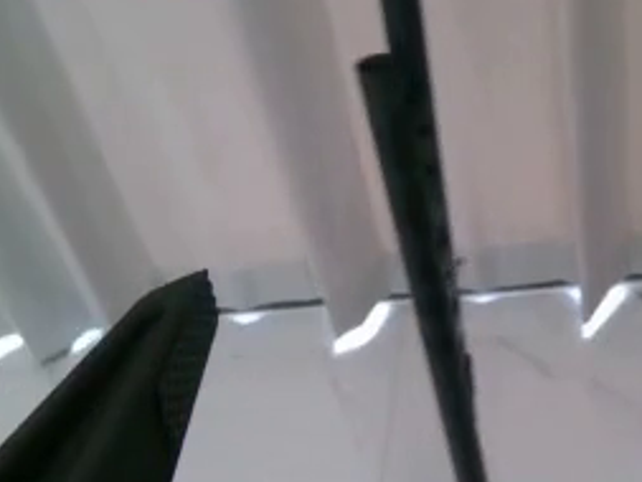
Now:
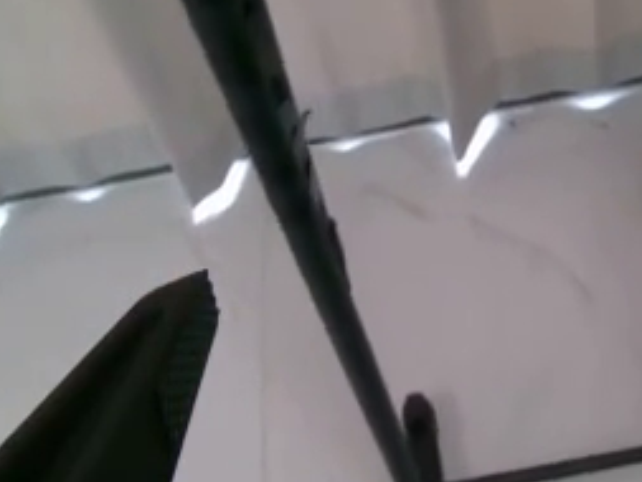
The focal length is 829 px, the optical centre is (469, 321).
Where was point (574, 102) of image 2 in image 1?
out of view
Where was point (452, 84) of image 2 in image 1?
[587, 251]
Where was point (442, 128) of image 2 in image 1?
[574, 292]
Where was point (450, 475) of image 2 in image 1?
out of view
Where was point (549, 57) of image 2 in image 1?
out of view
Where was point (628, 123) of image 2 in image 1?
out of view
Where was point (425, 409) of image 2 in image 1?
out of view
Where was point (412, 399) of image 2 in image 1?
out of view
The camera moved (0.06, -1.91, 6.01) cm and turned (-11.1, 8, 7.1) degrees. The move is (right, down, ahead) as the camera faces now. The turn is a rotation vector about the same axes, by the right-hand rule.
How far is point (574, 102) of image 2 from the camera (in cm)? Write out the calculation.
In image 1: out of view, so can't triangulate
Depth ≈ 132.6 cm
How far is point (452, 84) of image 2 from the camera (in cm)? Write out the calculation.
In image 1: (587, 251)
Lens distortion: small
Corrected for the turn = (587, 251) rotated by (11.1, -8, -7.1) degrees = (453, 79)
Shift in y = 79 − 84 = -5 px, too small to triangulate
Depth ≈ 121.1 cm
